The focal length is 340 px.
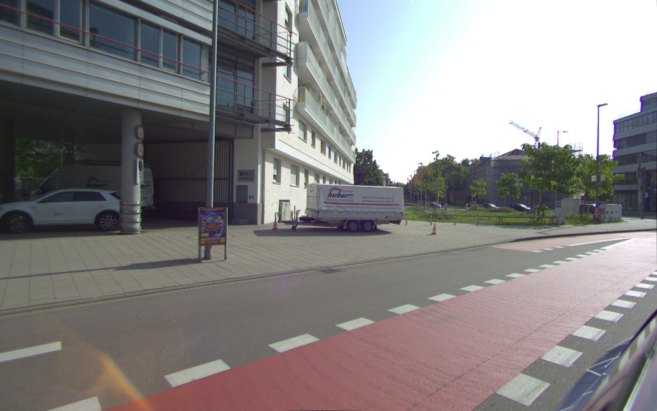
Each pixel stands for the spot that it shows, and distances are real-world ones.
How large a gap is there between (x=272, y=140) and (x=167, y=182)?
6.53m

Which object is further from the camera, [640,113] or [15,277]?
[640,113]

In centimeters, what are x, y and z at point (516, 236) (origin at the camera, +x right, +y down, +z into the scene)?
(869, 149, 1532)

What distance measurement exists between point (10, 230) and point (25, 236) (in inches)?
60.2

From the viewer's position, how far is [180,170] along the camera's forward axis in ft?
61.6

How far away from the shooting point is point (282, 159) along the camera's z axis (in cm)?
2061

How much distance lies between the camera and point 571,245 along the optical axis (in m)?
13.1

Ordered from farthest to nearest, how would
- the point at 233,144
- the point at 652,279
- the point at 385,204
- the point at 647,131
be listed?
the point at 647,131 > the point at 233,144 > the point at 385,204 > the point at 652,279

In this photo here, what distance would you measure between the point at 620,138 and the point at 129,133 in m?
98.8

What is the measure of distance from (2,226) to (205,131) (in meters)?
9.34

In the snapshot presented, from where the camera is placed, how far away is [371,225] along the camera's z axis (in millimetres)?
15466

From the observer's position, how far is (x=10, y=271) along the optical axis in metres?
6.54

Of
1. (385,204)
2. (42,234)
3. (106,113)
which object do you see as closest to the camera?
(42,234)

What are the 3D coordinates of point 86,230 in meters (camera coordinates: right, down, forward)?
(-8.88, 1.04, 12.68)

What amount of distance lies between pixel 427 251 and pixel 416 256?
1094 millimetres

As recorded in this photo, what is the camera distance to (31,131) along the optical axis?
1690cm

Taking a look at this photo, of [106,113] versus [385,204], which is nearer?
[106,113]

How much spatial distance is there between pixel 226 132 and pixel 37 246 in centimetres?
904

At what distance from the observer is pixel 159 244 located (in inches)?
396

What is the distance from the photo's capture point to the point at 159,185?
19.1m

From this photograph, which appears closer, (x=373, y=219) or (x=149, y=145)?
(x=373, y=219)

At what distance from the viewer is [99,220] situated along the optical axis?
12.5 m

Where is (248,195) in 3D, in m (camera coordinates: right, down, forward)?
(-3.92, -0.33, 17.64)
